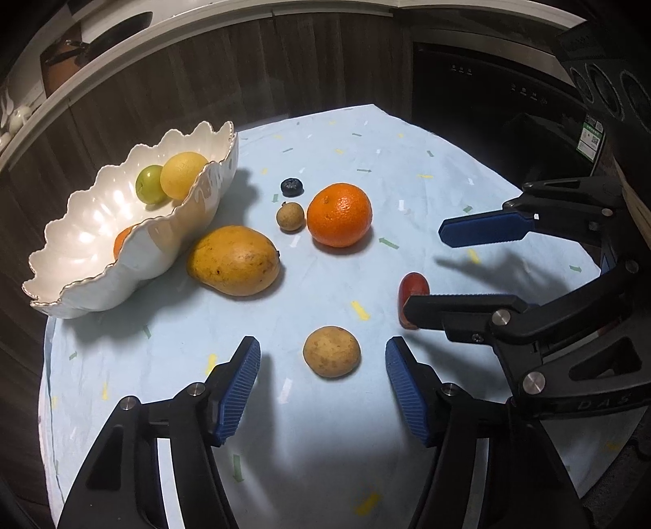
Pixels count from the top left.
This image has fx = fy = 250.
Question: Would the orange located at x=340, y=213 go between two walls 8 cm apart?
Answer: yes

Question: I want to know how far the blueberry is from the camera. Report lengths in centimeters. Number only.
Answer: 22.5

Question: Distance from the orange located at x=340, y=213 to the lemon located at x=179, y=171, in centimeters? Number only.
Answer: 17.2

